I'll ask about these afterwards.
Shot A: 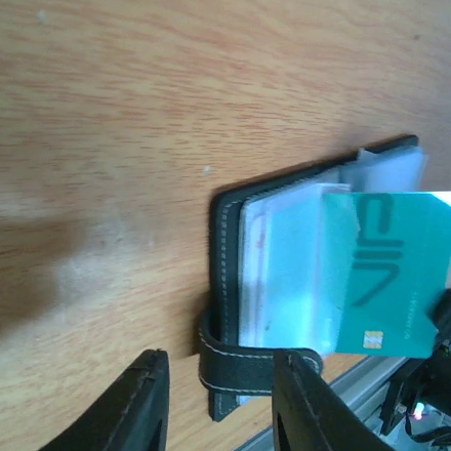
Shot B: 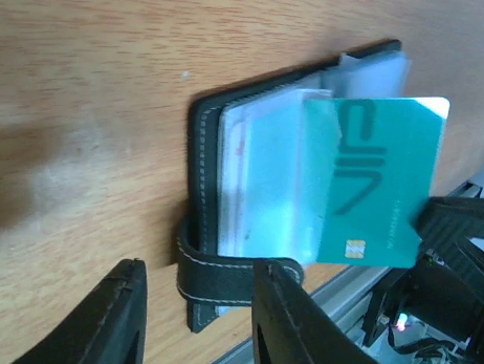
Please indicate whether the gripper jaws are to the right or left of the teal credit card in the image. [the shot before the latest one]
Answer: Left.
